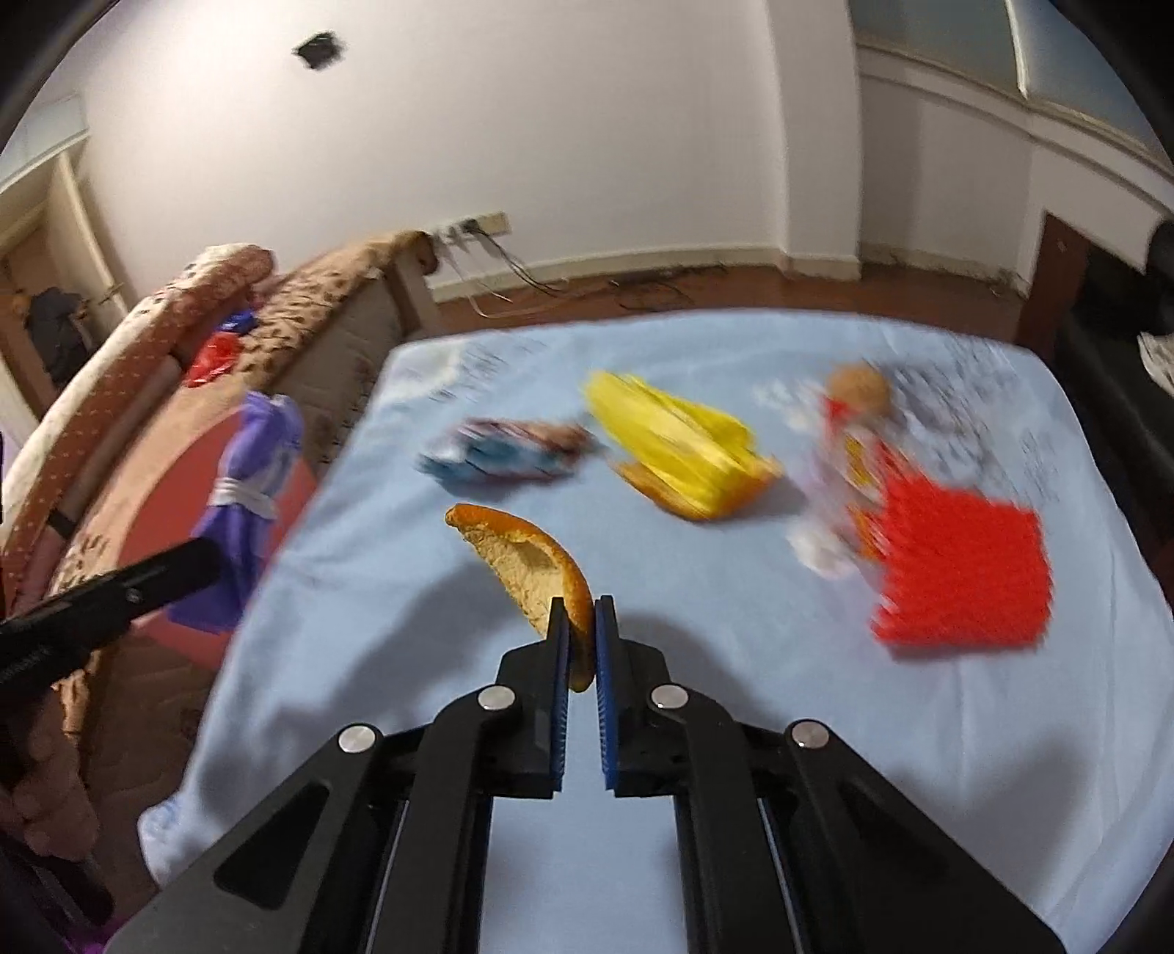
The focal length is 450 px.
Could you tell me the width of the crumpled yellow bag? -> 49 millimeters.
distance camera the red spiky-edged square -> 120 millimeters.
